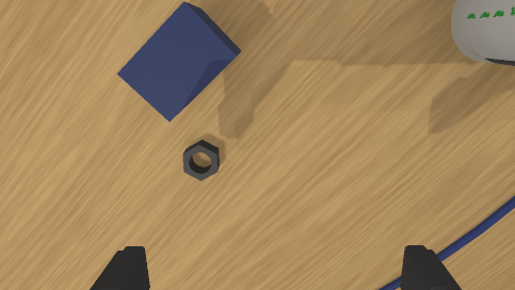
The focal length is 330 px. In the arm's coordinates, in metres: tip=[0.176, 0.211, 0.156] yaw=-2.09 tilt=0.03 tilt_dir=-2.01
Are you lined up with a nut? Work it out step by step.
Nut: pixel (197, 168)
Spot straight below the gripper: (269, 175)
Offset right in the picture: about -0.043 m
Offset up in the picture: about 0.008 m
Picture right, in the arm's axes = (cos(yaw), sin(yaw)) = (cos(-2.09), sin(-2.09)) = (-0.496, -0.868)
Picture up, in the arm's axes = (-sin(yaw), cos(yaw)) = (0.868, -0.496)
Move = offset right * picture right + offset up * picture up = -0.043 * (-0.496, -0.868) + 0.008 * (0.868, -0.496) = (0.028, 0.033) m
New position = tip + move = (0.176, 0.211) + (0.028, 0.033) = (0.204, 0.244) m
Length of the move = sqrt(0.028^2 + 0.033^2) = 0.043 m
Lined up (within 0.02 m)? 0.043 >= 0.02, so no
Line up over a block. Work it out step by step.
Block: pixel (179, 60)
Spot straight below the gripper: (269, 175)
Offset right in the picture: about -0.039 m
Offset up in the picture: about 0.073 m
Picture right, in the arm's axes = (cos(yaw), sin(yaw)) = (cos(-2.09), sin(-2.09)) = (-0.496, -0.868)
Picture up, in the arm's axes = (-sin(yaw), cos(yaw)) = (0.868, -0.496)
Move = offset right * picture right + offset up * picture up = -0.039 * (-0.496, -0.868) + 0.073 * (0.868, -0.496) = (0.083, -0.002) m
New position = tip + move = (0.176, 0.211) + (0.083, -0.002) = (0.259, 0.209) m
Length of the move = sqrt(0.083^2 + (-0.002)^2) = 0.083 m
Lined up to begin with (within 0.02 m)? 0.083 >= 0.02, so no
